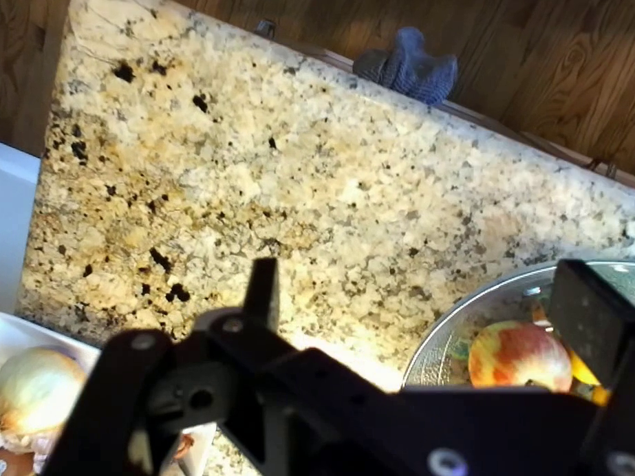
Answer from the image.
Prompt: Quick one: point column 89, row 254 nearer the lens than point column 477, row 234? Answer yes or no.
Response: no

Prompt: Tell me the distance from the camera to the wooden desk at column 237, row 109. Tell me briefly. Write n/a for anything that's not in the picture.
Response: n/a

Prompt: Could you estimate how far point column 146, row 209 is from the camera? Tell me briefly.
Response: Its depth is about 0.521 m.

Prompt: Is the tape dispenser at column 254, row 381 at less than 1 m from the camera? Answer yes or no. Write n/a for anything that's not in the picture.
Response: n/a

Prompt: The granite counter at column 327, row 188 from point column 50, row 380, distance? Tell me briefly. Write n/a for anything that's not in the picture.
Response: The distance is about 0.347 m.

